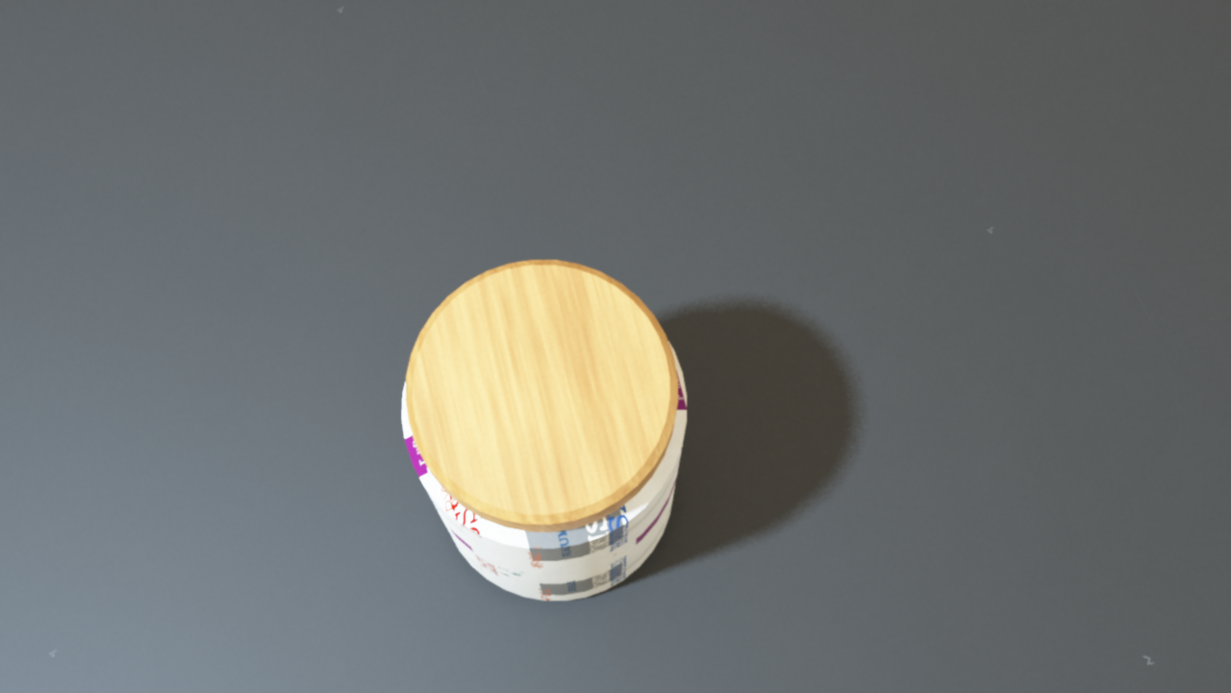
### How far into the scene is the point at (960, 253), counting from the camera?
56.0 cm

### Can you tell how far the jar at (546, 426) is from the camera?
41.6 cm

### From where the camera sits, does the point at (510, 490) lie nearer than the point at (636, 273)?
yes

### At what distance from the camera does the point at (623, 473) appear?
41.3 cm

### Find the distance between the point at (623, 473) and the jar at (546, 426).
2.1 cm

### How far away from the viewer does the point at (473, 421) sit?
41.6 cm

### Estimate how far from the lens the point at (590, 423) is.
41.6 cm

